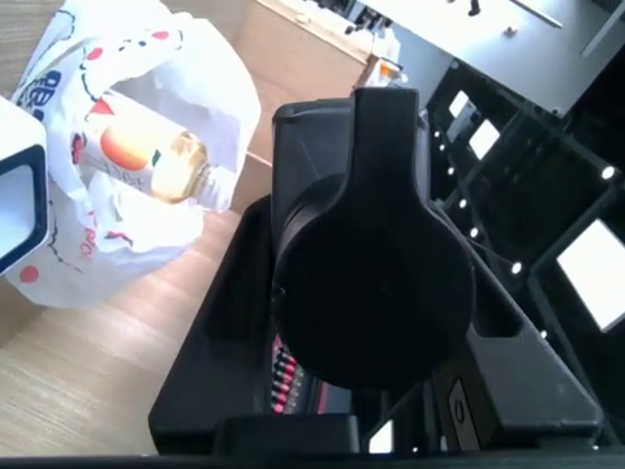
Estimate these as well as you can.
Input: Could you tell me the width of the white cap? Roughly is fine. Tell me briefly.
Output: Roughly 27 mm.
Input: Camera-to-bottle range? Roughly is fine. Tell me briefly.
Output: It's 339 mm away.
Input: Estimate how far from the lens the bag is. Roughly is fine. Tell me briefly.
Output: Close to 317 mm.
